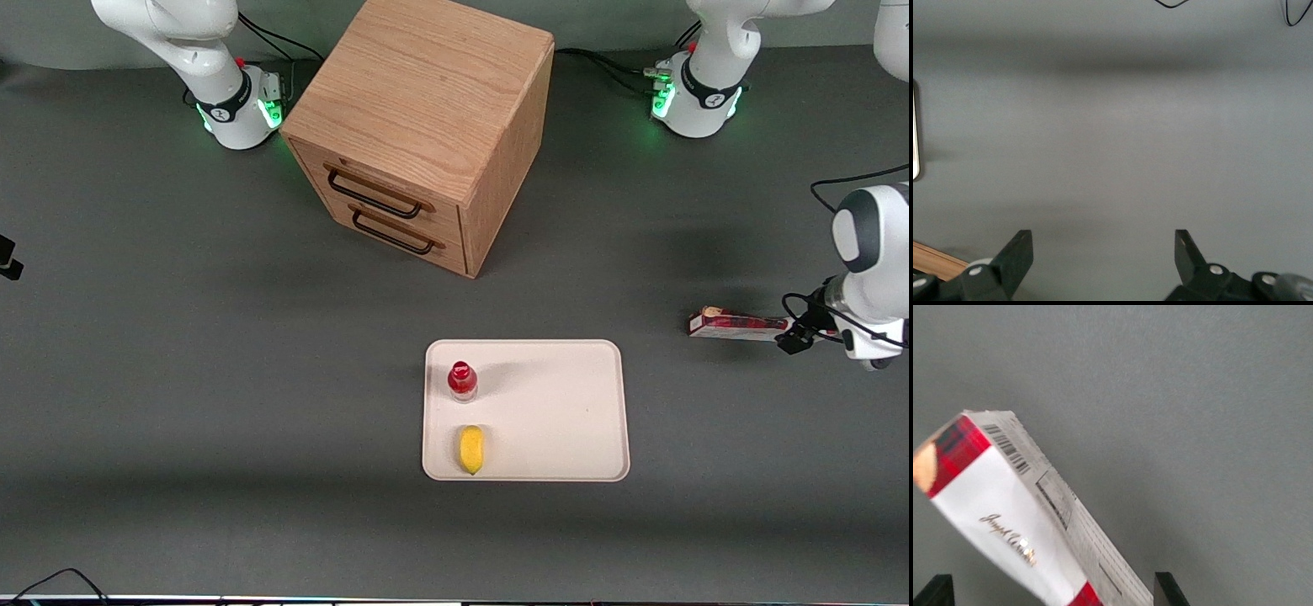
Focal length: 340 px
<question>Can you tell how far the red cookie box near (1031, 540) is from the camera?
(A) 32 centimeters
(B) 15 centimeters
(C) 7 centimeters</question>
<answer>B</answer>
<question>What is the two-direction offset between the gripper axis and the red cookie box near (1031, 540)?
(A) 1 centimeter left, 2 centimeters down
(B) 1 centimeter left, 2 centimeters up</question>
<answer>B</answer>
